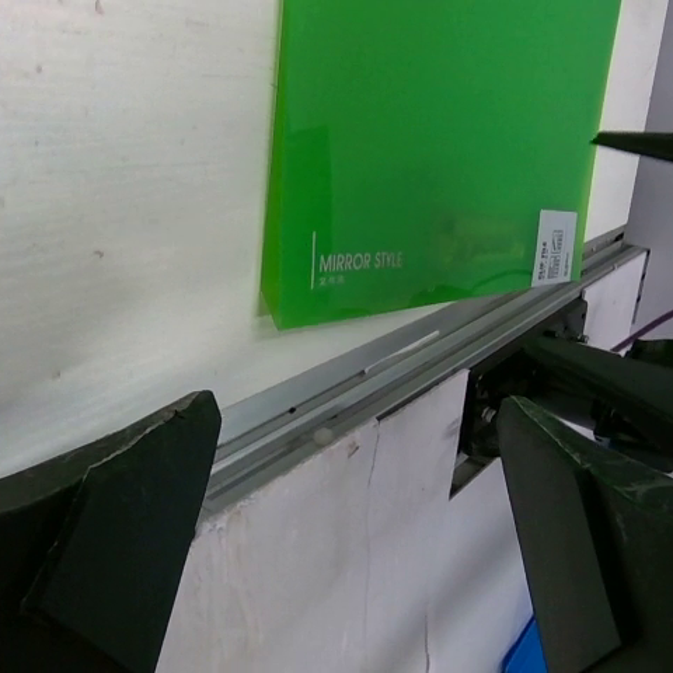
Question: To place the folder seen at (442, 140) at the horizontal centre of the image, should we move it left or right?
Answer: left

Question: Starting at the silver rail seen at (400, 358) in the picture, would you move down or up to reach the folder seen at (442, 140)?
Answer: up

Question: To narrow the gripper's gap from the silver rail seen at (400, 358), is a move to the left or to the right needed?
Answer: right

